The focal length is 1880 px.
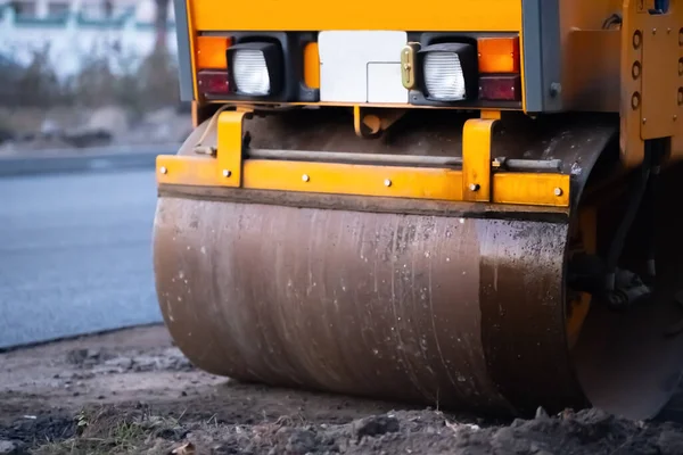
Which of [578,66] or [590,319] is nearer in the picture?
[578,66]

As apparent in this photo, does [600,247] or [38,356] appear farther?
[38,356]

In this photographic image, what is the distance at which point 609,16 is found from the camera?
5551 millimetres

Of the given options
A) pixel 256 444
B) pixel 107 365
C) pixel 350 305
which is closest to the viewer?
pixel 256 444

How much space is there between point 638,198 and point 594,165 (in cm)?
42

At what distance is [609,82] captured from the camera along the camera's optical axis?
17.7 feet

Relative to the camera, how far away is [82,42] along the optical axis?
3678cm

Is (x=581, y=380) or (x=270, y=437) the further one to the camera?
(x=581, y=380)

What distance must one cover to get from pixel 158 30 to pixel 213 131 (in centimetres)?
3159

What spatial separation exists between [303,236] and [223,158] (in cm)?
46

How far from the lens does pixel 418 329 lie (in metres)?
5.64

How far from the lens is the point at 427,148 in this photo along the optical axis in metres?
5.79

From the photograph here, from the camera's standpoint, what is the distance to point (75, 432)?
17.8 feet

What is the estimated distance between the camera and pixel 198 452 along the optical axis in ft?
15.8

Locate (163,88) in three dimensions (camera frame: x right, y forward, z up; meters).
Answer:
(-3.10, 32.81, 2.43)

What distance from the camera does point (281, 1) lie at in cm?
592

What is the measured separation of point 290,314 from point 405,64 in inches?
39.2

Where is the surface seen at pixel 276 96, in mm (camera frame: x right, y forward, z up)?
(-208, 5980, 417)

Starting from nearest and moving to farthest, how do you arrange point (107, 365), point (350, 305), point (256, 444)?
point (256, 444) < point (350, 305) < point (107, 365)

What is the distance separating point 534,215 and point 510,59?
0.45 m

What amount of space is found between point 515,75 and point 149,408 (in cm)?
168

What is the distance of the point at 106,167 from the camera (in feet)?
70.2

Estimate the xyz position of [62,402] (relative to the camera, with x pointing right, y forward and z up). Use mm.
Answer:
(-985, 6640, -616)
